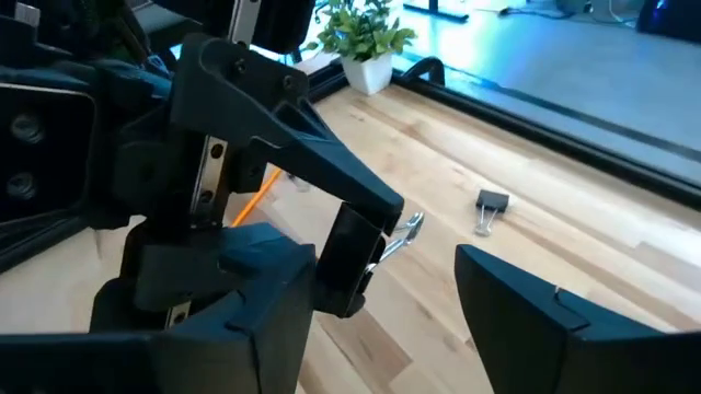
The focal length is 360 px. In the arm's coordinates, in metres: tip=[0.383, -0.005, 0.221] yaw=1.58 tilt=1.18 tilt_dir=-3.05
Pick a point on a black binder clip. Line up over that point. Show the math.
Black binder clip: pixel (353, 254)
Going straight down, the gripper lands: below the picture
Gap right in the picture ≈ -0.015 m
Gap up in the picture ≈ 0.011 m
Picture right, in the arm's axes = (cos(yaw), sin(yaw)) = (cos(1.58), sin(1.58)) = (-0.009, 1.000)
Picture up, in the arm's axes = (-sin(yaw), cos(yaw)) = (-1.000, -0.009)
Move = gap right × picture right + gap up × picture up = -0.015 × (-0.009, 1.000) + 0.011 × (-1.000, -0.009) = (-0.011, -0.015) m
Goal = tip + move = (0.383, -0.005) + (-0.011, -0.015) = (0.372, -0.020) m
Distance to move = √((-0.011)² + (-0.015)²) = 0.019 m
Lined up to begin with (within 0.02 m)? 0.019 < 0.02, so yes
